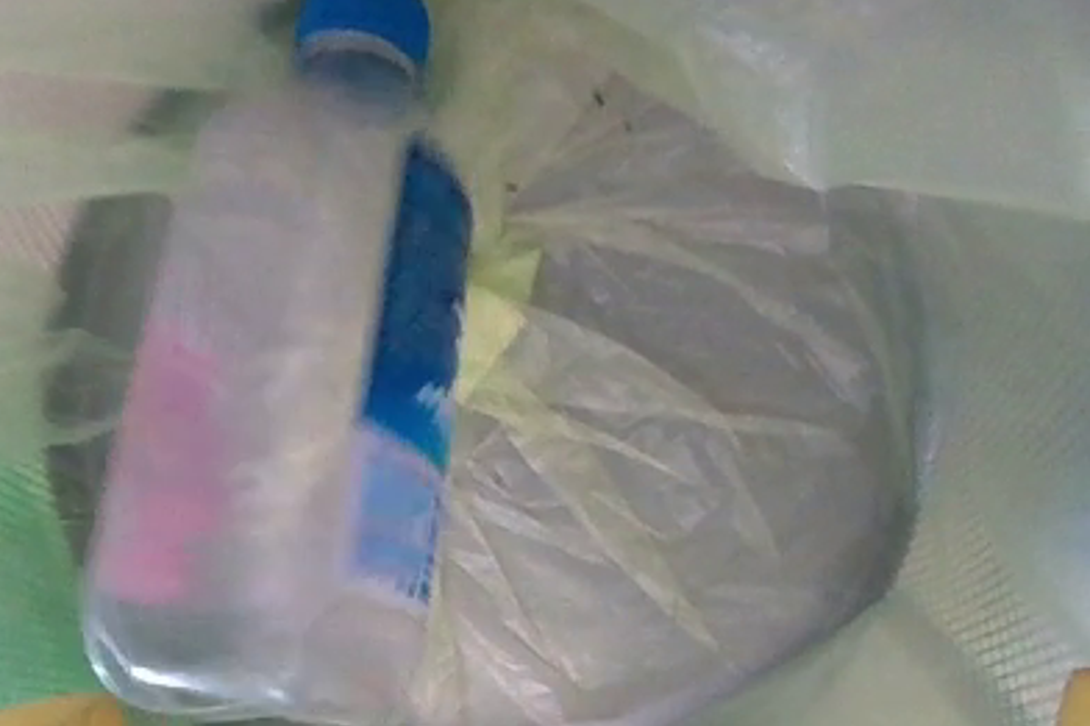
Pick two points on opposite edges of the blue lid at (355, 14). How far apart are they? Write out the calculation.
True span: about 2.9 cm
Opposite edges: (304, 7), (428, 24)
Apparent span = sqrt((428 - 304)^2 + (24 - 7)^2) = 125 px
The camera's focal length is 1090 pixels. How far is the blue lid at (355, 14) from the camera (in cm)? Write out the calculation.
Depth = focal length * true span / apparent span = 1090 * 2.9 / 125 = 25.3 cm
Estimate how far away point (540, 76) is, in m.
0.270
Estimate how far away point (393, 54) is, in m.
0.248
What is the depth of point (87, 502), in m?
0.262
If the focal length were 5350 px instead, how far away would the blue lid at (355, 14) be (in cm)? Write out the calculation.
Depth = focal length * true span / apparent span = 5350 * 2.9 / 125 = 124.1 cm
